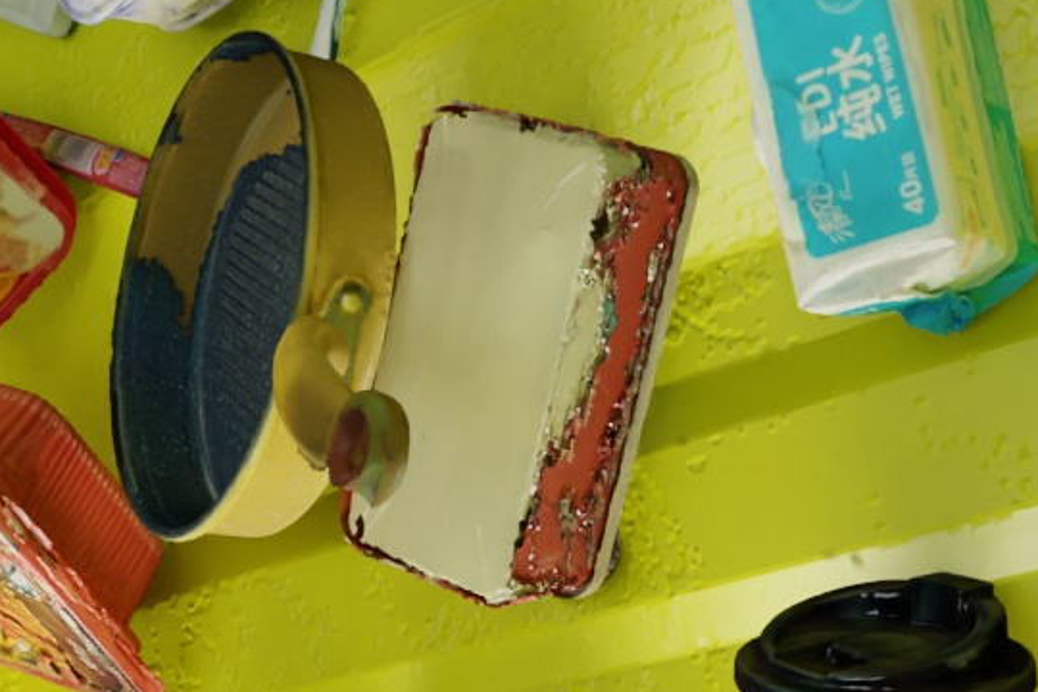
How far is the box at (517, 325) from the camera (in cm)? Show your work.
Opposite edges: (568, 126), (463, 597)
Real span ~ 17.1 cm
Span in the image = sqrt((568 - 463)**2 + (597 - 126)**2) = 483 px
Focal length ~ 1760 px
Distance from the camera = focal length * real span / span in the image = 1760 * 17.1 / 483 = 62.3 cm
